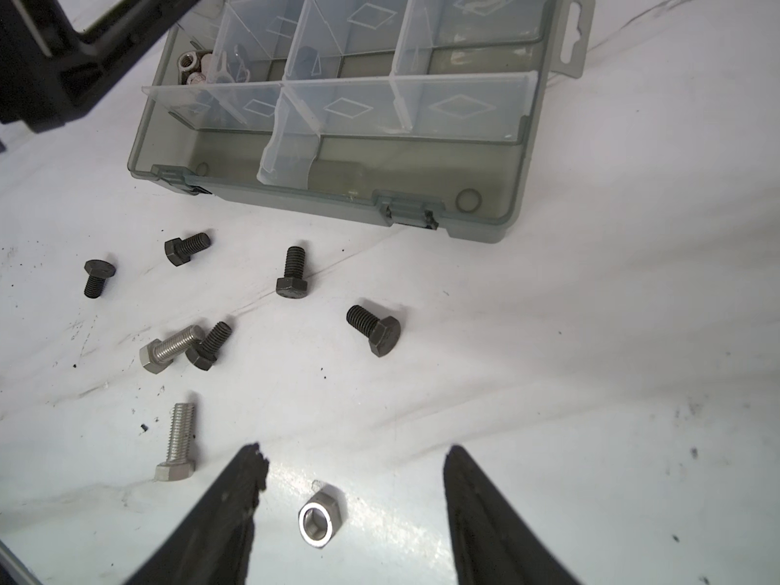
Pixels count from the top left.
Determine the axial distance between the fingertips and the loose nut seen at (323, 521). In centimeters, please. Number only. 5.9
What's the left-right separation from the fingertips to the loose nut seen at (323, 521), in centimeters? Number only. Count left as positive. 1.4
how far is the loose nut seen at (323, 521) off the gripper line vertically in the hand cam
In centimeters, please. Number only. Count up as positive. -13.8
